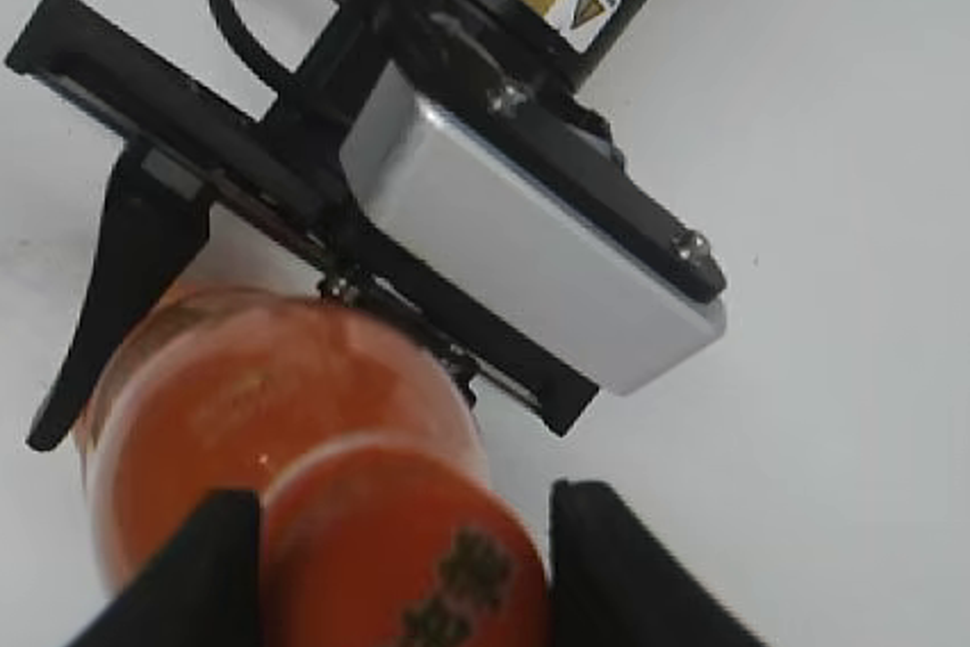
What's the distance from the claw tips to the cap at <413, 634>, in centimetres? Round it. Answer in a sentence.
From the fingertips, the distance to the cap at <413, 634> comes to 1 cm.
